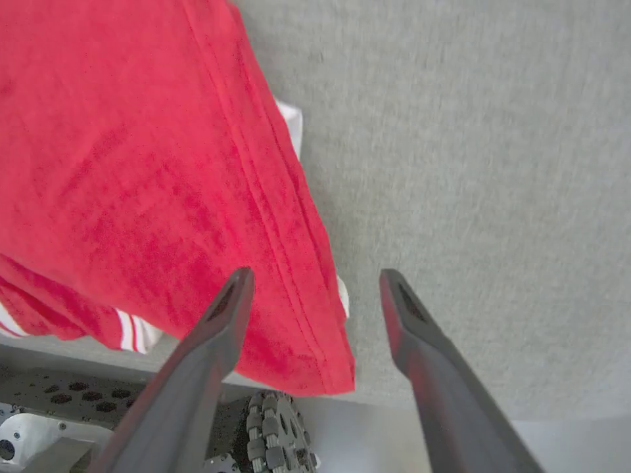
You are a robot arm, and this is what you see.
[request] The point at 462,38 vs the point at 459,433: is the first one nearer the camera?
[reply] no
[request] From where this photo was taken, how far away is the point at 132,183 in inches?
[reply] About 5.8 inches.
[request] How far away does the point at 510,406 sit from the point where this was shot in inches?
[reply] 7.1 inches, roughly.
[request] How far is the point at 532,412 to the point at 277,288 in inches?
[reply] roughly 6.8 inches
